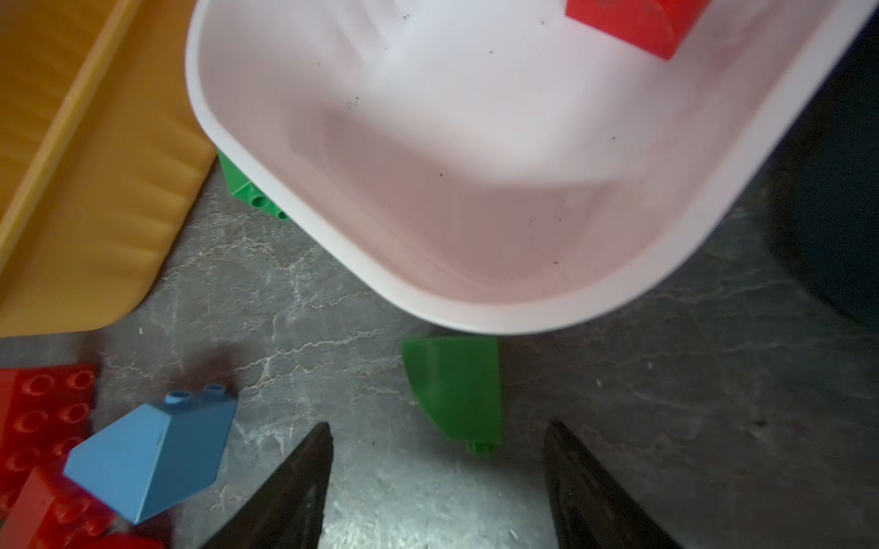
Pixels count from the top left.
[request] Looking through the camera, how would the green sloped lego at (453, 390) have to move, left/right, up/down and forward/back, to end up at the white container at (475, 314)? Report lengths in inches.
[reply] 0.1 in right, 1.0 in up and 1.2 in back
[request] Is the measured width of the green sloped lego at (453, 390) below 2 in?
[reply] yes
